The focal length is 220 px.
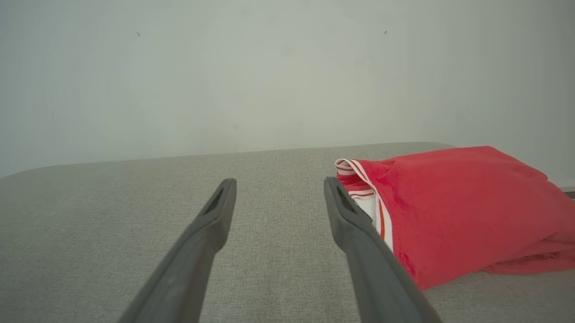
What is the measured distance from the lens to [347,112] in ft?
1.93

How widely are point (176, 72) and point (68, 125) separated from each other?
37.7 centimetres

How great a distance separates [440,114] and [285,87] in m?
0.42

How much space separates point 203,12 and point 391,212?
0.56 metres

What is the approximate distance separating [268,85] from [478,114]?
0.57 meters

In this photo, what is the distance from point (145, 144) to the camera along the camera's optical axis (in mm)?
639

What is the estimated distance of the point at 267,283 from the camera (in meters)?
0.20

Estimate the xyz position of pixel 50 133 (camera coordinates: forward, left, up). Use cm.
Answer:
(62.1, 70.1, 13.1)

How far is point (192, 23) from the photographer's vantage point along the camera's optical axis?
48.6cm

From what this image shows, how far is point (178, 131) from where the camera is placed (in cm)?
61.8

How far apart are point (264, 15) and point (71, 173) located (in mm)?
516

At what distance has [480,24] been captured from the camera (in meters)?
0.48

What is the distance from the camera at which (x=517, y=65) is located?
520 millimetres

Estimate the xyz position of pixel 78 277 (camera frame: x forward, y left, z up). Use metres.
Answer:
(0.219, 0.216, -0.102)

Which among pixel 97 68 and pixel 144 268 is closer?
pixel 144 268

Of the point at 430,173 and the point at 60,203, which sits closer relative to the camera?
the point at 430,173

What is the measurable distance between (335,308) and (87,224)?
0.32 meters

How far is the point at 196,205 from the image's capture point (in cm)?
30.0

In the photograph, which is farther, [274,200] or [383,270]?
[274,200]

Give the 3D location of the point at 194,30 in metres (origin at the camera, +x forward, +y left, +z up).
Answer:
(0.494, 0.213, 0.337)

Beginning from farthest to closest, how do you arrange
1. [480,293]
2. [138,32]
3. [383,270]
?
[138,32] → [480,293] → [383,270]

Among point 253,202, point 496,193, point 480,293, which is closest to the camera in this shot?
point 480,293

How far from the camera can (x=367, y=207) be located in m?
0.24
